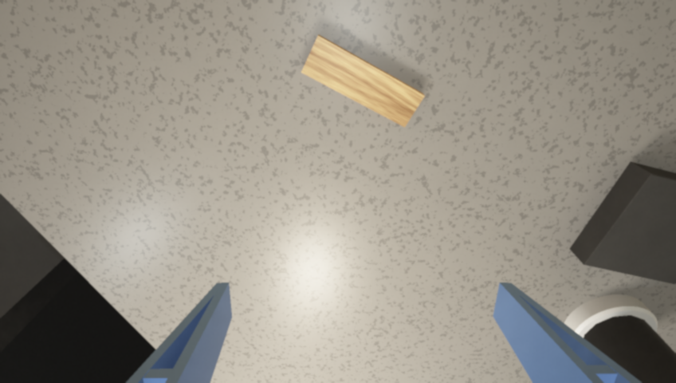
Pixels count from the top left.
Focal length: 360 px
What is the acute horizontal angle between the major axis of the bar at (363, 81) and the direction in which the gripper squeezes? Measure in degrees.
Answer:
26°
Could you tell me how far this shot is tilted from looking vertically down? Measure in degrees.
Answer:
29°
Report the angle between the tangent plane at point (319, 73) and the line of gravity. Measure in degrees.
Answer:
90°
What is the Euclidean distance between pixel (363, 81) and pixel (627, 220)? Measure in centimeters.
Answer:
26.2 centimetres
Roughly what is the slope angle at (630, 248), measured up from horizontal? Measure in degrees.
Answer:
0°
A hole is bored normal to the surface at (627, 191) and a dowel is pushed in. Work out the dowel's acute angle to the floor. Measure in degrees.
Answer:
0°
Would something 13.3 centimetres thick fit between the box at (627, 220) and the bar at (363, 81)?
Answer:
yes
